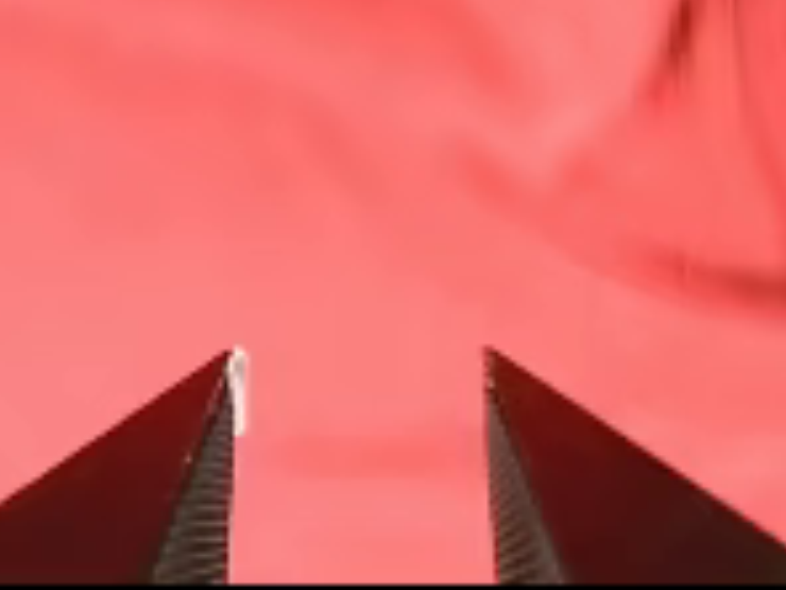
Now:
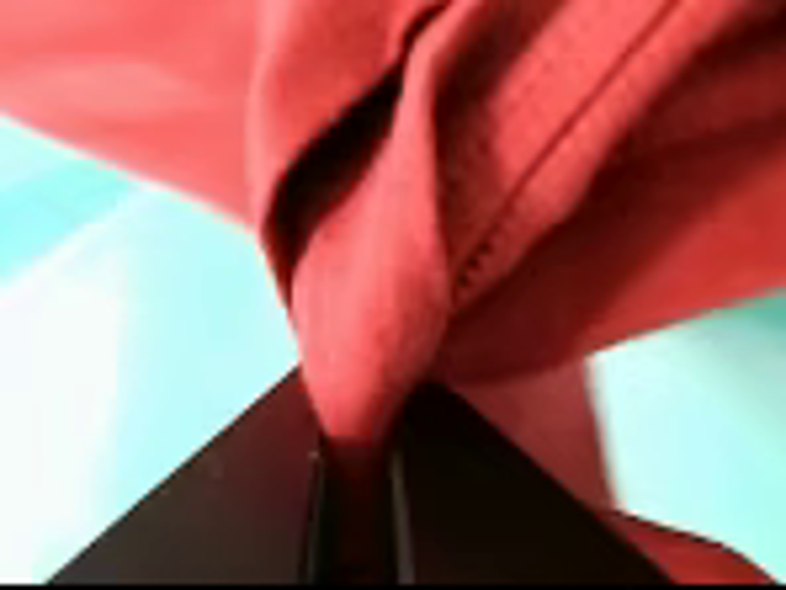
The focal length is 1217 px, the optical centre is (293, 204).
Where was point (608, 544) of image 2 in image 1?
on the gripper
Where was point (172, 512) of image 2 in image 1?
on the gripper
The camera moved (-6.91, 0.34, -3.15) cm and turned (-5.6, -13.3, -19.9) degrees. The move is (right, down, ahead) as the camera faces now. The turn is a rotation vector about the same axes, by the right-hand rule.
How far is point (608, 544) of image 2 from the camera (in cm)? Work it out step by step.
Match in image 1: it moves with the camera, so can't triangulate
Estimated depth ≈ 10.9 cm
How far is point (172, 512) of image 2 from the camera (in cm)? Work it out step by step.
Match in image 1: it moves with the camera, so can't triangulate
Estimated depth ≈ 11.7 cm
